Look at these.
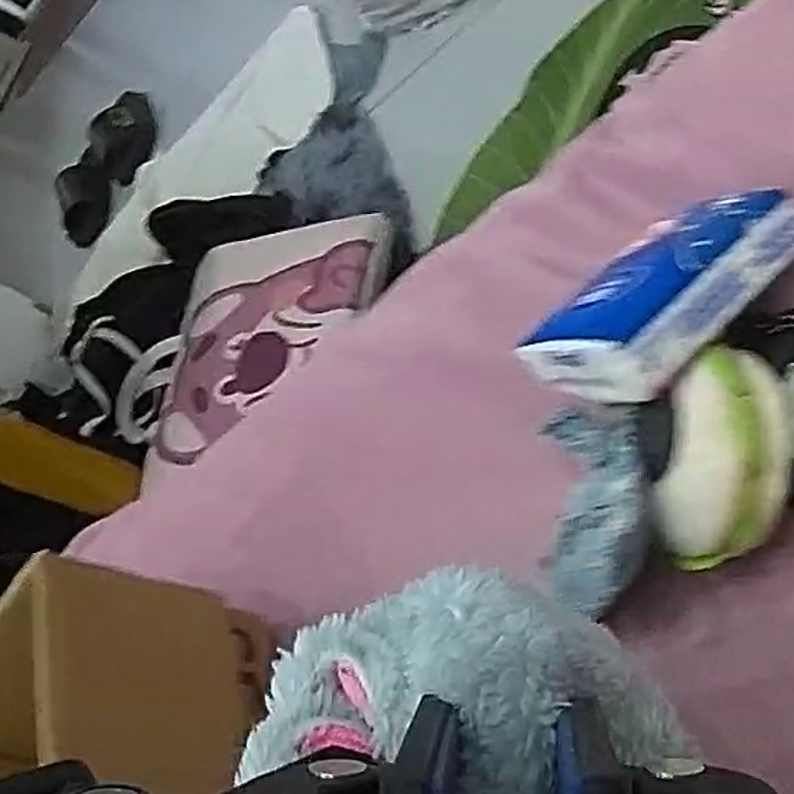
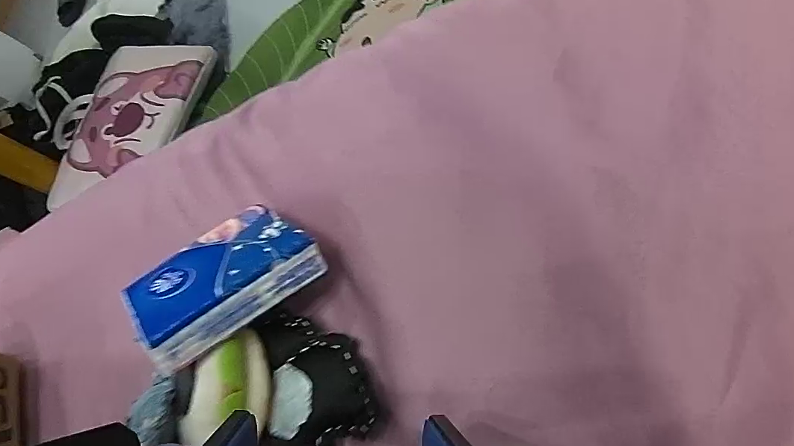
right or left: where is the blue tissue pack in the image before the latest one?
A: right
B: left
A: right
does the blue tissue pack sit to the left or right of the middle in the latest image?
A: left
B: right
A: left
